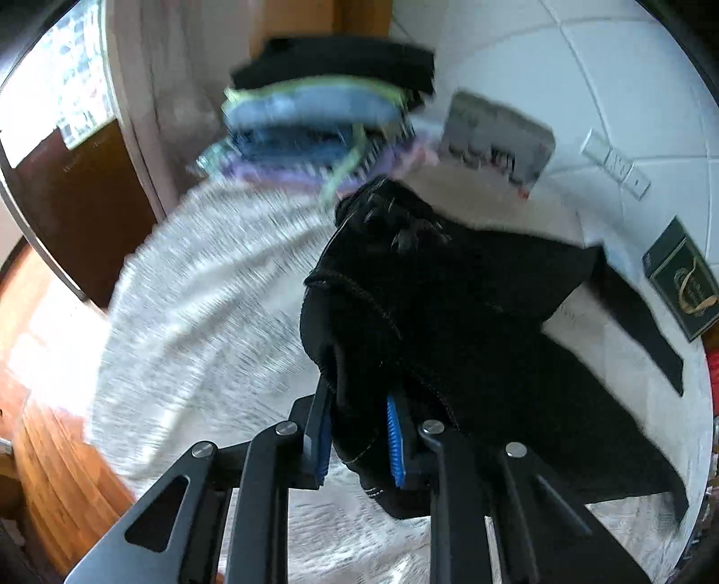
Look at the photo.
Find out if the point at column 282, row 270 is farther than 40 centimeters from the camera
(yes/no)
No
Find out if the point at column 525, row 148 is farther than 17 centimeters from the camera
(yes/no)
Yes
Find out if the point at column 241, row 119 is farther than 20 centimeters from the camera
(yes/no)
Yes
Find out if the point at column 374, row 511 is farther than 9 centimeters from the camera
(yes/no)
Yes
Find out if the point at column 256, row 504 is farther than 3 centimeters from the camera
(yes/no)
Yes
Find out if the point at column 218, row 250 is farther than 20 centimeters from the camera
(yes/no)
Yes
